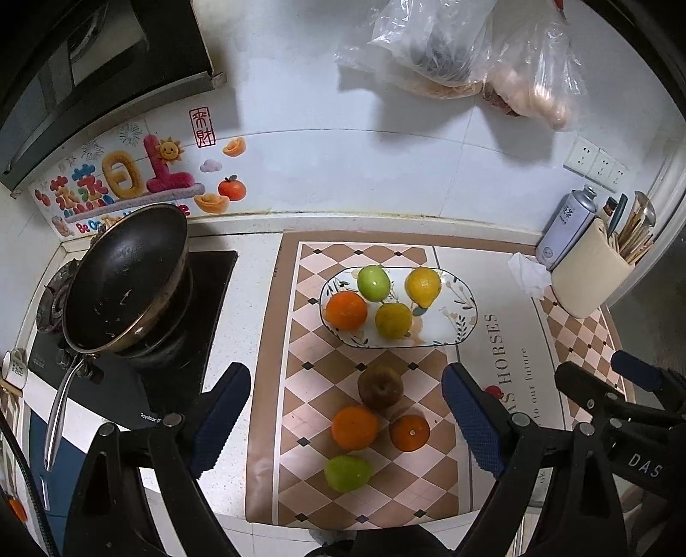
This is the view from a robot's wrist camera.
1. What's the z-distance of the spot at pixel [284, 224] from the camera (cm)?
Roughly 54.5 cm.
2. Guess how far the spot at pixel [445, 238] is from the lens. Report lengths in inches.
Roughly 22.3 in.
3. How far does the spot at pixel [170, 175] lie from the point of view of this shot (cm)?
Roughly 42.4 cm.
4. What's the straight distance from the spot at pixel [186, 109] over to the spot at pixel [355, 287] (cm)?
Roughly 45.7 cm.
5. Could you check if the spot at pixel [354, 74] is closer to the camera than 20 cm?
No.
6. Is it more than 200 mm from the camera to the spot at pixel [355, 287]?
Yes.
